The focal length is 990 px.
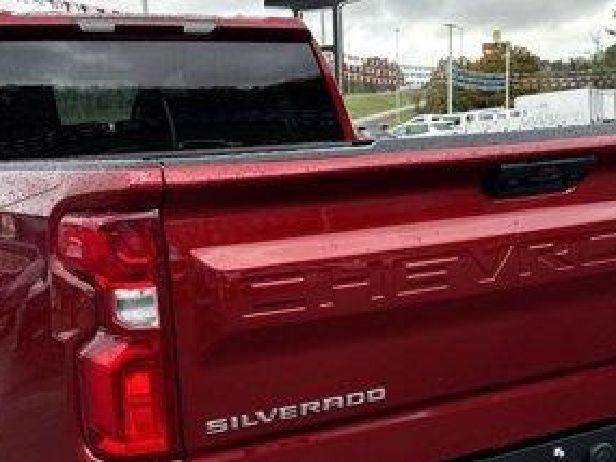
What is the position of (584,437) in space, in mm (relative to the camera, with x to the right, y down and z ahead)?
(750, 560, 2671)

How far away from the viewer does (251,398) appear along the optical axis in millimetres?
2112

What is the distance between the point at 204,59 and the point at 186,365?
92.5 inches

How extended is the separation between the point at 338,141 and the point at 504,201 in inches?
87.2

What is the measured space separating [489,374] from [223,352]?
752 mm

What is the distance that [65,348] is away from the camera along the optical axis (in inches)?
81.7

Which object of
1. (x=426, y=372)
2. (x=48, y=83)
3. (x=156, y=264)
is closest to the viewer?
(x=156, y=264)

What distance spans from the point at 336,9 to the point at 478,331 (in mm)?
18734

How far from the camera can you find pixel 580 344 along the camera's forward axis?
103 inches

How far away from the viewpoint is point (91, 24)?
3.94 m

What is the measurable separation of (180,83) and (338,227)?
212cm

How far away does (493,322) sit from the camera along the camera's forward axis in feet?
8.00

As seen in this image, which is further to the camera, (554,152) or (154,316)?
(554,152)

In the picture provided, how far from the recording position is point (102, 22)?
397 cm

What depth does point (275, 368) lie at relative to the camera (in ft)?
6.95

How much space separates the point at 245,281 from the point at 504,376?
2.67 feet

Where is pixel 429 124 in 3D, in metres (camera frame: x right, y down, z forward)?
(5.90, -5.18, 49.16)

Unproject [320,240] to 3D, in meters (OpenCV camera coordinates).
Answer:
(0.03, 0.02, 2.14)

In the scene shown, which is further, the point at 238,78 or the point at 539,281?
the point at 238,78

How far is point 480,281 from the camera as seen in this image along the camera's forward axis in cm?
237

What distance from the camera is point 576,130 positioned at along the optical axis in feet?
9.13

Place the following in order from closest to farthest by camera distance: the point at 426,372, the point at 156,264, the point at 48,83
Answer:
the point at 156,264, the point at 426,372, the point at 48,83

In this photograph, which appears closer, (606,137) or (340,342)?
(340,342)
